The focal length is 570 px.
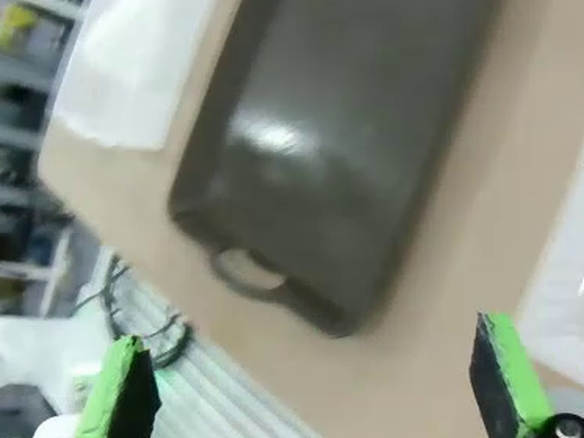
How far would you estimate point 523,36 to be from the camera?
15.64 inches

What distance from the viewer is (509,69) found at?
40.3 cm

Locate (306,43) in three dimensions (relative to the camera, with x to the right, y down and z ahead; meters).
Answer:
(0.013, -0.172, 0.538)

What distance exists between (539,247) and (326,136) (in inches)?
8.63

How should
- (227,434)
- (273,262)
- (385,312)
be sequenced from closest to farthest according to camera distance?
(385,312), (273,262), (227,434)

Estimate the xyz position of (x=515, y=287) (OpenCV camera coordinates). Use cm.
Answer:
(15.7, 4.8, 37.7)

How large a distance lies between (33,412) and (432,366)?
2896 millimetres

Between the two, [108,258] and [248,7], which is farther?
[108,258]

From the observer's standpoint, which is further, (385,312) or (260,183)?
(260,183)

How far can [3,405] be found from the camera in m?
2.969

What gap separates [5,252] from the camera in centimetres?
259.8

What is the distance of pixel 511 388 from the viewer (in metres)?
0.105

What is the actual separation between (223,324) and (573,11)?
43.4cm

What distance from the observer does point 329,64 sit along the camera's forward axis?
51.5 centimetres

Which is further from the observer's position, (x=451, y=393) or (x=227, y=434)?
(x=227, y=434)

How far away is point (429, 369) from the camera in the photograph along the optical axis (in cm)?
41.3

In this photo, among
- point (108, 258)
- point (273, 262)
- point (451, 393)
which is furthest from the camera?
point (108, 258)

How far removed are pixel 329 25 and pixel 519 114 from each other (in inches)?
8.38

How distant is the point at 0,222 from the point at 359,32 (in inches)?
102.13

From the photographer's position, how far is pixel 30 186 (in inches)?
100.00

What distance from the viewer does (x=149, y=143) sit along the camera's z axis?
662 mm

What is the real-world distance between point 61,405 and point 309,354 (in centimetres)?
60.5

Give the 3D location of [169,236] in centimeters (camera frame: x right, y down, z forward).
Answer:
(-14.1, 2.1, 64.6)
